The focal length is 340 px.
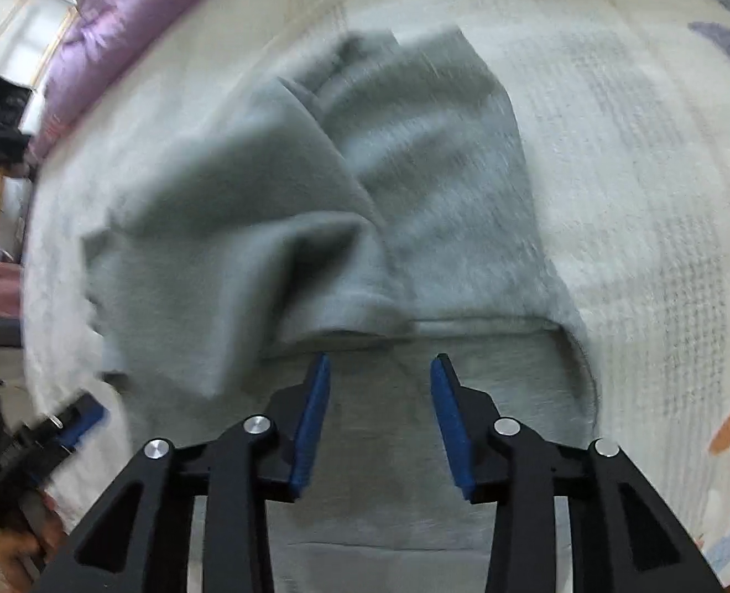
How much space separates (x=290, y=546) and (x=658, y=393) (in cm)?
31.2

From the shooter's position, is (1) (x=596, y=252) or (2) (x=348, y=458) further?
(2) (x=348, y=458)

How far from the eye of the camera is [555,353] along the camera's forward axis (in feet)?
0.579

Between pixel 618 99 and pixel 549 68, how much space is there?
5.9 centimetres

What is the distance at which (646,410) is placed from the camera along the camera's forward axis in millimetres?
160

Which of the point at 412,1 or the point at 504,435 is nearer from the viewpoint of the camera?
the point at 504,435

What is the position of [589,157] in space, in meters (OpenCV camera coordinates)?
(0.148, -0.090, 0.176)

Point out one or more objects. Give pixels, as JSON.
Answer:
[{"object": "pale patterned cover", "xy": [681, 194]}, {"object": "purple pillow", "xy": [116, 34]}]

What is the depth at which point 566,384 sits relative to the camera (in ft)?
0.568

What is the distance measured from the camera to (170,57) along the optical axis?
378 millimetres

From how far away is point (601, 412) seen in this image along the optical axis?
17.2cm

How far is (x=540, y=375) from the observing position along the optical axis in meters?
0.180

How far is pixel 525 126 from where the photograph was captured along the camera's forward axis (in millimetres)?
194

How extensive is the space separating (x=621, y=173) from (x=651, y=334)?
0.349ft

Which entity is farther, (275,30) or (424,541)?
(275,30)

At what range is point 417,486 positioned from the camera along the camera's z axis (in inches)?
7.96

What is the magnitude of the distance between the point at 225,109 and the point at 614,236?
0.367m

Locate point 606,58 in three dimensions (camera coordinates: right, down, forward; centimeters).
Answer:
(17.2, -16.8, 15.1)
